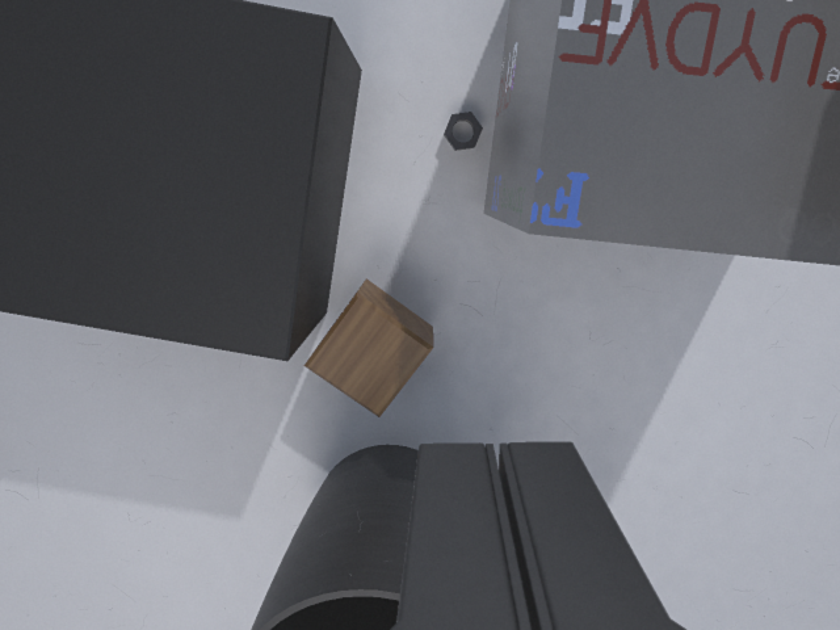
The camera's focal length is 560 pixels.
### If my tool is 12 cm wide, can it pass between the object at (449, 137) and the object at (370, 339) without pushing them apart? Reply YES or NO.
NO

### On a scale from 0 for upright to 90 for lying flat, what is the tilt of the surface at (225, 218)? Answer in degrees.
90

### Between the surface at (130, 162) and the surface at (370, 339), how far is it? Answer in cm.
9

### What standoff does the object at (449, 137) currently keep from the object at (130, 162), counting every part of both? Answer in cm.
3

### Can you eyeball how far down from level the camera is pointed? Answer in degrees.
77

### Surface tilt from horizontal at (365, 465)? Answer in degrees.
85

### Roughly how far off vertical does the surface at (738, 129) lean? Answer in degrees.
90

